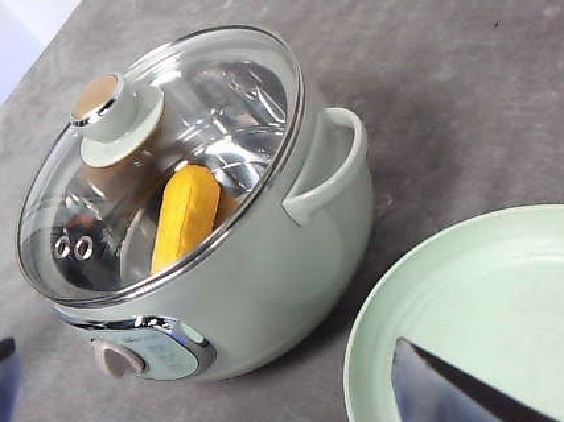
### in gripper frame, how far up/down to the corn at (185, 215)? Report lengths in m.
0.071 down

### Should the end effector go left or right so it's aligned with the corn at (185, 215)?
left

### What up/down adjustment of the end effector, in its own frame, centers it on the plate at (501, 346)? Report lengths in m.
0.111 down

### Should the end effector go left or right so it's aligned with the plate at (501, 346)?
right

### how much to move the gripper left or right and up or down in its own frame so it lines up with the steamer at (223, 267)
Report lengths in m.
0.010 right, 0.066 down

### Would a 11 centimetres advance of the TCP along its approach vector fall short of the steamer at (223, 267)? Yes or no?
Yes.

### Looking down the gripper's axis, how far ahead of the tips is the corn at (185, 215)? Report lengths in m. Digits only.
0.301

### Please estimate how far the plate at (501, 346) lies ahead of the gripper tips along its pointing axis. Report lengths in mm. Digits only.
184

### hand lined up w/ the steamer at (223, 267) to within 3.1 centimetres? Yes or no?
No.

